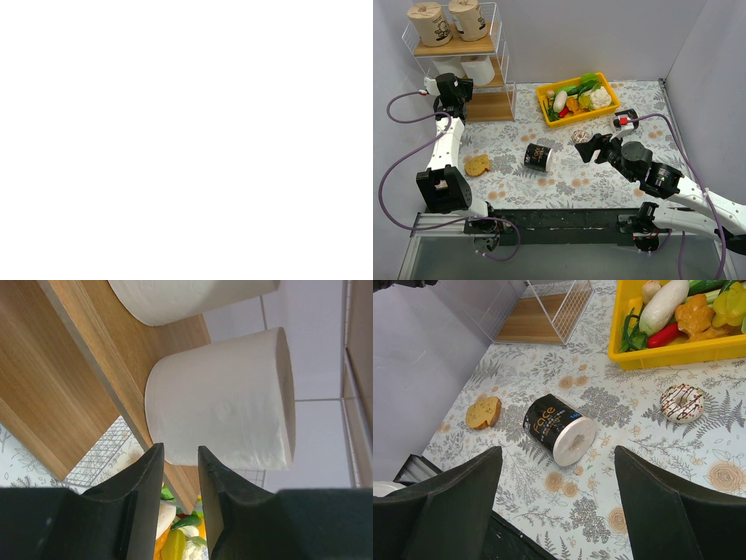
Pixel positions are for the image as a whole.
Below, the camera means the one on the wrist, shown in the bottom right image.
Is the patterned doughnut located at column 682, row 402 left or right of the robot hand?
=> Right
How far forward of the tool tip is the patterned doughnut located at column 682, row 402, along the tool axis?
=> About 19.1 centimeters
